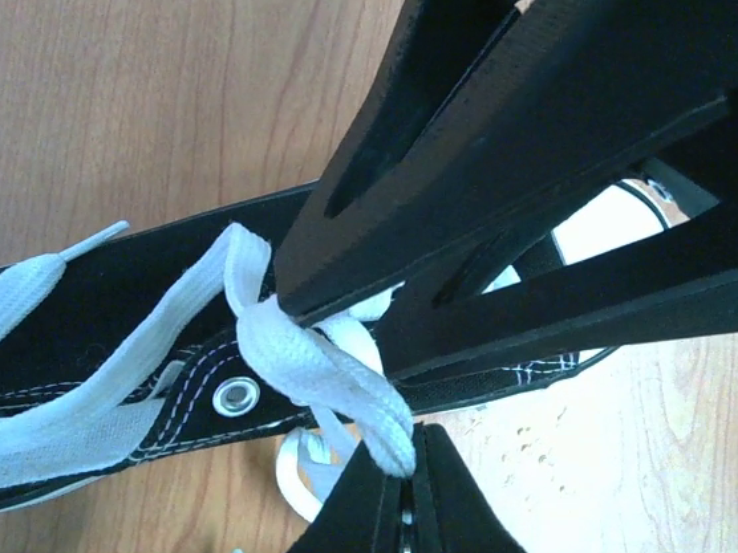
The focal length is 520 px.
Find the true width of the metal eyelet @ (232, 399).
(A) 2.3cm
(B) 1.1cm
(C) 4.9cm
B
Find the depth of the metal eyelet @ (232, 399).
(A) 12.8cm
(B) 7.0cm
A
